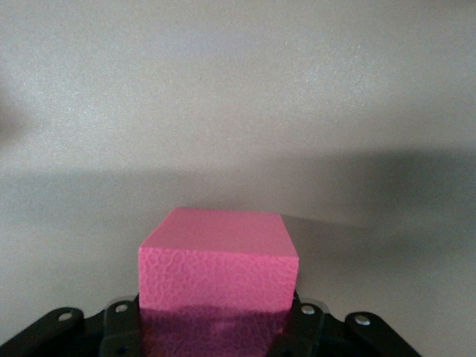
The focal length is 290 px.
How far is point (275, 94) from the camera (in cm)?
15.1
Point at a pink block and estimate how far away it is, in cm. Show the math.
Location: (219, 269)
Opposite edges: (139, 282), (295, 282)
Size in pixels = 295 - 139 = 156 px
Actual size ~ 6.0 cm
Distance from the camera = focal length * actual size / size in pixels = 290 * 6.0 / 156 = 11.2 cm
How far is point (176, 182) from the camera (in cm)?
16.0
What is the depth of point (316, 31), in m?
0.146
